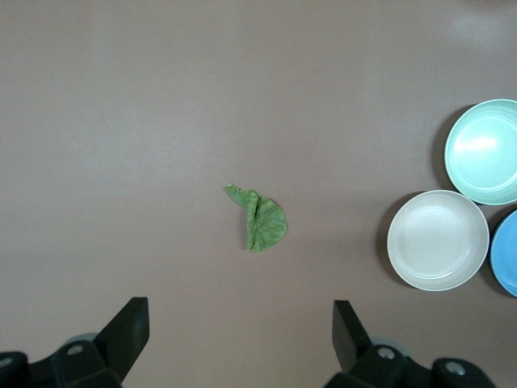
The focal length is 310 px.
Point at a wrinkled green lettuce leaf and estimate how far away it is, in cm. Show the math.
Position in the image: (266, 222)
Edge pixels: (250, 190), (271, 246)
Span in the image = sqrt((271 - 250)**2 + (246 - 190)**2) = 60 px
Real span ~ 11.8 cm
Distance from the camera = focal length * real span / span in the image = 310 * 11.8 / 60 = 61.0 cm
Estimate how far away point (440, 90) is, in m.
0.60
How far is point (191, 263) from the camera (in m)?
0.63
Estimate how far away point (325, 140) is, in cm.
60.8
